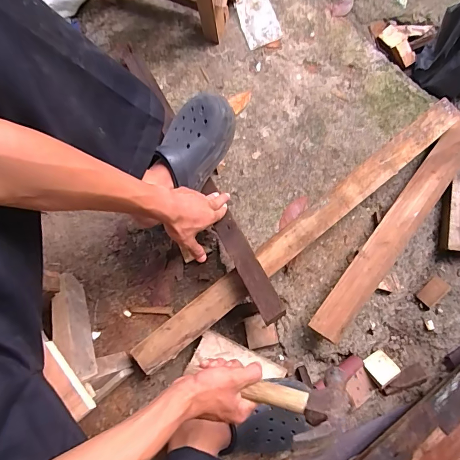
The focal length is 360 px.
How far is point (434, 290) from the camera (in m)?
0.72
